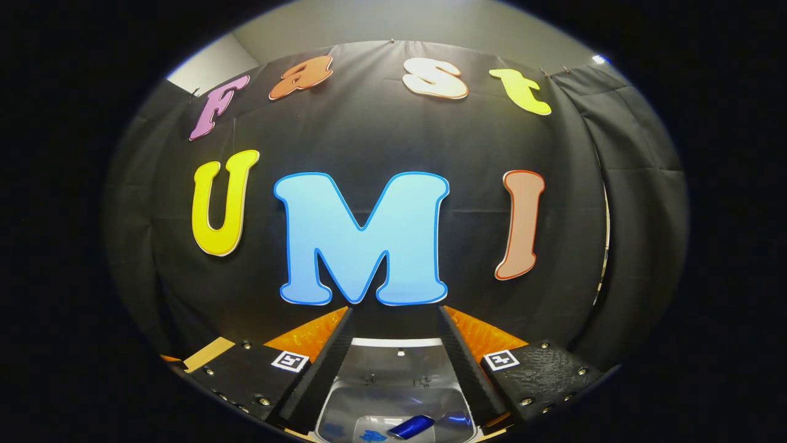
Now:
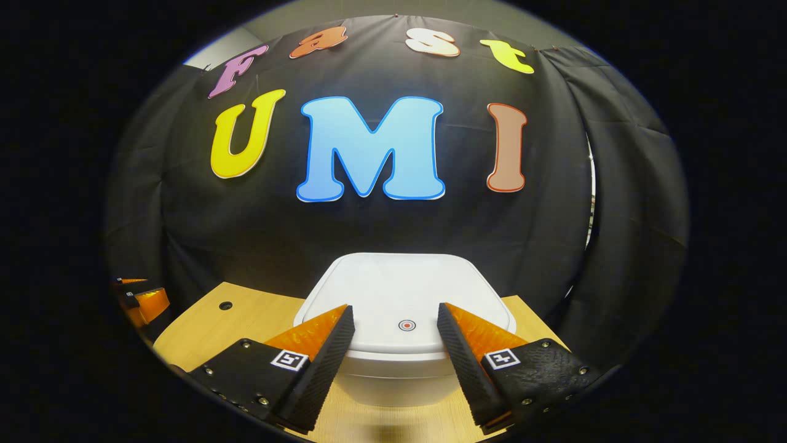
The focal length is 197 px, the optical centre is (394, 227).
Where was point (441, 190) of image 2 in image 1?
[442, 293]
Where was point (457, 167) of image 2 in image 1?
[462, 264]
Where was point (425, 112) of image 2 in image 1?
[426, 196]
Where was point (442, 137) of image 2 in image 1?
[448, 228]
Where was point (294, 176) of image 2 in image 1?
[276, 273]
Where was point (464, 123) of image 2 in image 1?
[475, 205]
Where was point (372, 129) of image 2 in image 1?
[361, 224]
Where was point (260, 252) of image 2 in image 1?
[254, 331]
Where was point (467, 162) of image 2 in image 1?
[475, 254]
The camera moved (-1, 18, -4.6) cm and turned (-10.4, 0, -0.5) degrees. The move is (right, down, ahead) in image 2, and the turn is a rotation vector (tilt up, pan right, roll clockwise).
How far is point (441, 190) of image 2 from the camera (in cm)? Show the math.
In image 1: (442, 293)
Lens distortion: too large to triangulate
Depth by eye ≈ 43.7 cm
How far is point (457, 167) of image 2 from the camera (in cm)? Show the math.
In image 1: (462, 264)
Lens distortion: too large to triangulate
Depth by eye ≈ 44.3 cm
